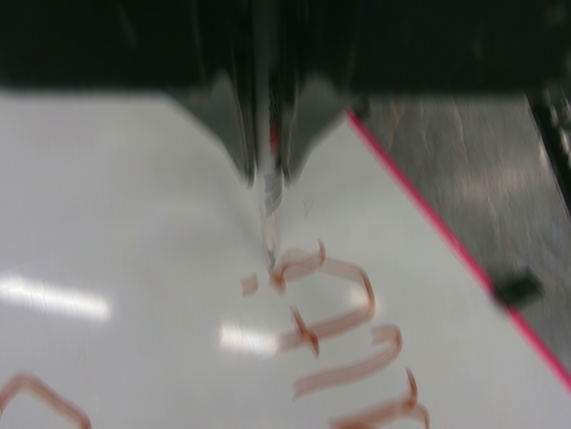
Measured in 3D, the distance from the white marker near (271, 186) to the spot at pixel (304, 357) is 8.0 cm.
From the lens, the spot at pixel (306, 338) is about 17.4 cm away.
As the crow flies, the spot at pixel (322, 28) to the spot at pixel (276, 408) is 14.8 cm.
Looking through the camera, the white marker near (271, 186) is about 13.7 cm away.
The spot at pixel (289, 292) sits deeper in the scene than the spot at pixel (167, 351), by 3.0 cm.
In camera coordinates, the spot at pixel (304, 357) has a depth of 16.9 cm.
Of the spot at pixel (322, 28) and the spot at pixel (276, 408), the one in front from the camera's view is the spot at pixel (322, 28).
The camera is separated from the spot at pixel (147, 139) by 20.0 cm.
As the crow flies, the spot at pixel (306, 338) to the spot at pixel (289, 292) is 2.2 cm.
